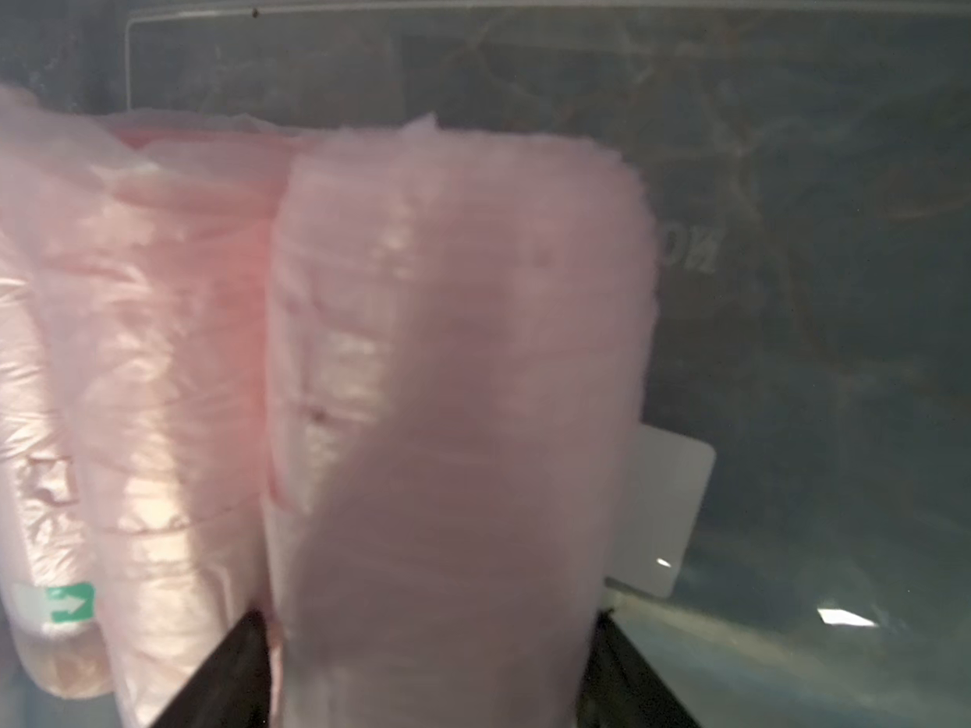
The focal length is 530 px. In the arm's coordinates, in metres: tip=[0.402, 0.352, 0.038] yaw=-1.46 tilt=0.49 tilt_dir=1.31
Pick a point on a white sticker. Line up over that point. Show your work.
White sticker: pixel (671, 464)
Where the gripper would land: (468, 566)
Gap right in the image: about 0.037 m
Gap up in the image: about 0.032 m
Image right, in the arm's axes = (cos(yaw), sin(yaw)) = (cos(-1.46), sin(-1.46)) = (0.111, -0.994)
Image up, in the arm's axes = (-sin(yaw), cos(yaw)) = (0.994, 0.111)
Move = gap right * image right + gap up * image up = 0.037 * (0.111, -0.994) + 0.032 * (0.994, 0.111) = (0.036, -0.033) m
Goal = tip + move = (0.402, 0.352) + (0.036, -0.033) = (0.438, 0.319) m
Distance to move = sqrt(0.036^2 + (-0.033)^2) = 0.049 m
Lined up to begin with (within 0.02 m)? 0.049 >= 0.02, so no
